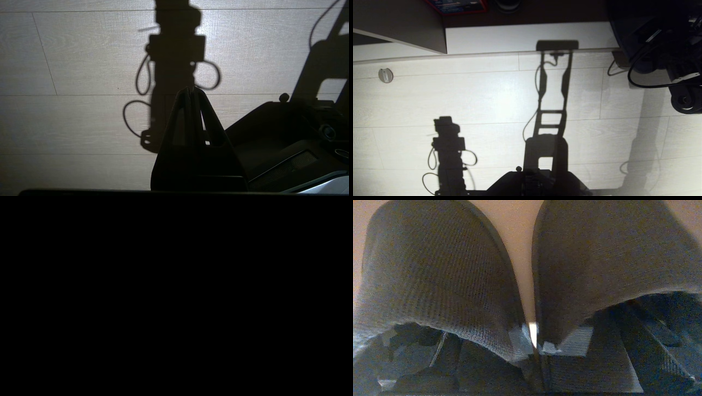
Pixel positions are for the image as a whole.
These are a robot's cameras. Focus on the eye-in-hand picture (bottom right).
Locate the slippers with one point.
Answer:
(442, 281)

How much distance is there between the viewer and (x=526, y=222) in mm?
140
